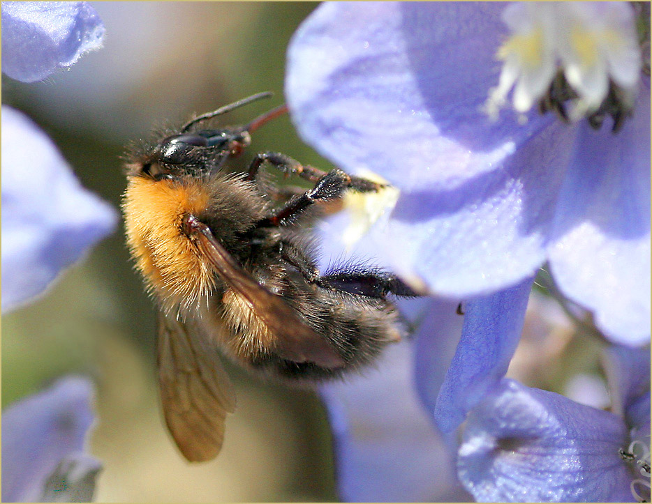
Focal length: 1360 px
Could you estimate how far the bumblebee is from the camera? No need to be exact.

2 inches

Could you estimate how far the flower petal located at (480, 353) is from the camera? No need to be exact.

2 inches

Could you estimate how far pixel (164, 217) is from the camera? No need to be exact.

2 inches

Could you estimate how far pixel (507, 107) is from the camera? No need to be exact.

2 inches

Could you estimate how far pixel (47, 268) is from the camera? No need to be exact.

3 inches

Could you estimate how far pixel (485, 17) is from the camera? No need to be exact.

2 inches

